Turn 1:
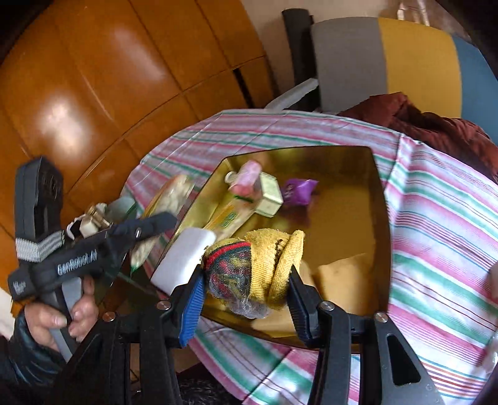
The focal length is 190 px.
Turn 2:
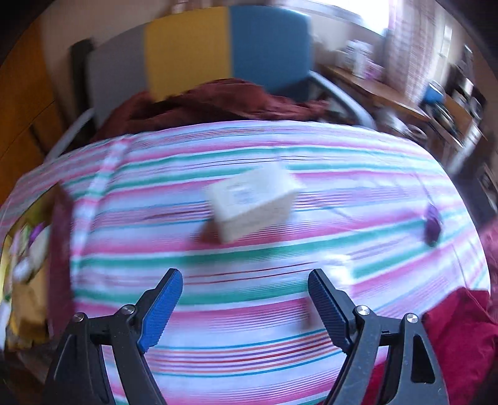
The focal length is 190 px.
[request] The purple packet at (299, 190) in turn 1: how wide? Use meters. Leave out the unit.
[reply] 0.048
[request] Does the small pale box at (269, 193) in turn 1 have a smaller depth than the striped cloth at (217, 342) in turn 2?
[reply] No
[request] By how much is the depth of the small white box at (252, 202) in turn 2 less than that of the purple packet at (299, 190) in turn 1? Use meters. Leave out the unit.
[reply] 0.072
